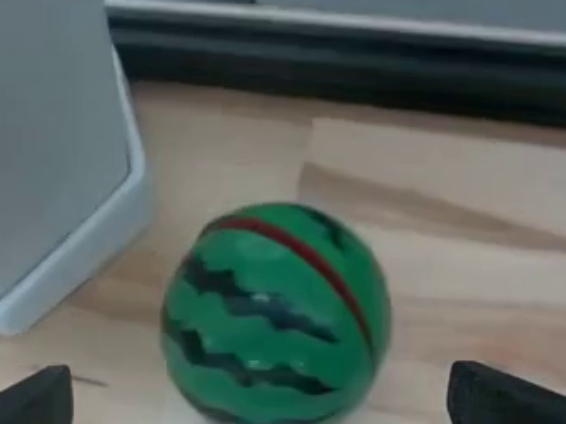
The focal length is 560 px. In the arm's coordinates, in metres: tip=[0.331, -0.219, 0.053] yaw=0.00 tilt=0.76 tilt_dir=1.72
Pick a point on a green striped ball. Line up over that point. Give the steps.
Green striped ball: pixel (271, 340)
Going straight down, the gripper lands at: (271, 413)
Error right in the picture ≈ 0.001 m
Error up in the picture ≈ 0.015 m
Picture right, in the arm's axes = (cos(yaw), sin(yaw)) = (cos(0.00), sin(0.00)) = (1.000, 0.000)
Picture up, in the arm's axes = (-sin(yaw), cos(yaw)) = (0.000, 1.000)
Move = error right * picture right + error up * picture up = 0.001 * (1.000, 0.000) + 0.015 * (0.000, 1.000) = (0.001, 0.015) m
Target = tip + move = (0.331, -0.219) + (0.001, 0.015) = (0.332, -0.204) m
Length of the move = sqrt(0.001^2 + 0.015^2) = 0.015 m
Lined up to begin with (within 0.02 m)? 0.015 < 0.02, so yes
